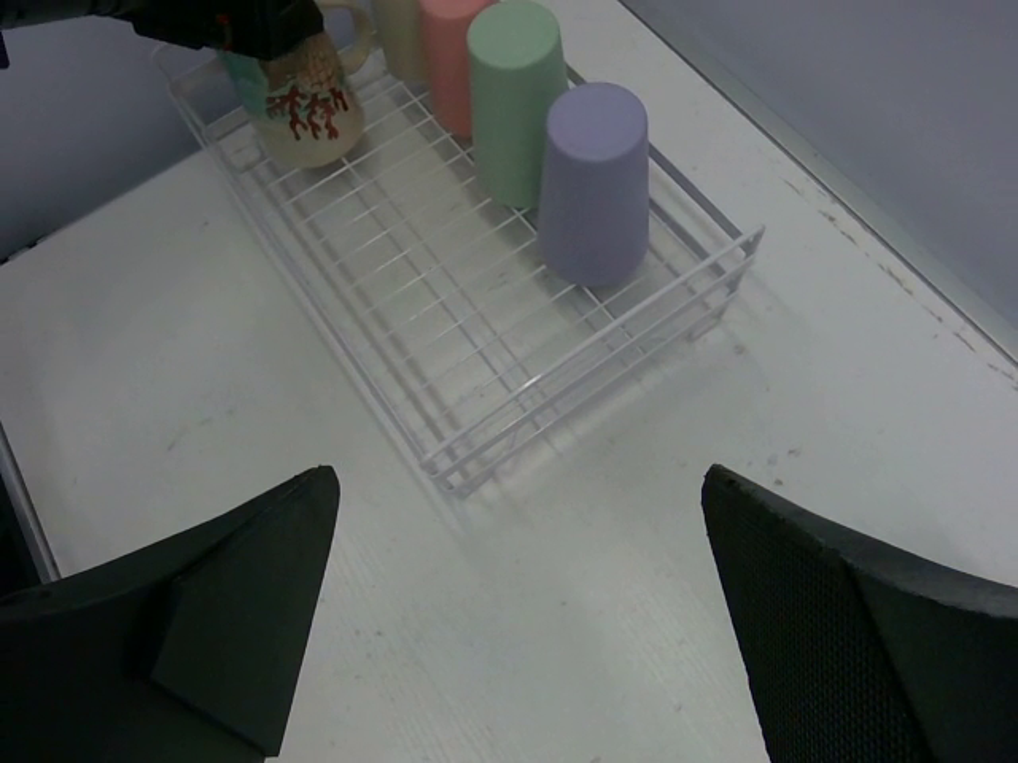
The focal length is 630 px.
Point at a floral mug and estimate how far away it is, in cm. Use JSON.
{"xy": [310, 104], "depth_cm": 47.8}
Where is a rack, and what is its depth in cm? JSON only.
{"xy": [477, 334], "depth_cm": 51.8}
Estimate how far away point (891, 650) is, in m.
0.072
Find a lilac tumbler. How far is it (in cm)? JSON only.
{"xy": [595, 183], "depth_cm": 37.6}
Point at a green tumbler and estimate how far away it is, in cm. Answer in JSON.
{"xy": [517, 96], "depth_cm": 40.7}
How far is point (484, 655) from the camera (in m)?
0.437
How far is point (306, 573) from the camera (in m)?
0.127
